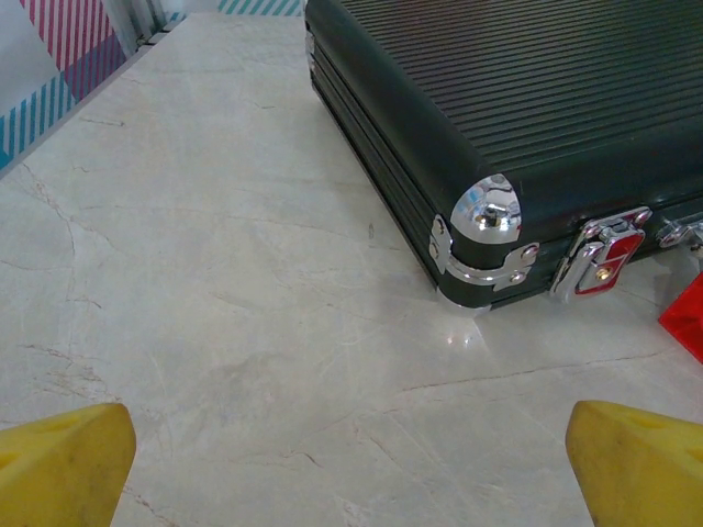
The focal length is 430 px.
closer: point [613, 463] or the silver latch @ [599, 255]	Point [613, 463]
sensor-to-point [616, 219] distance	0.140 metres
farther target (point [387, 15], point [452, 125])	Point [387, 15]
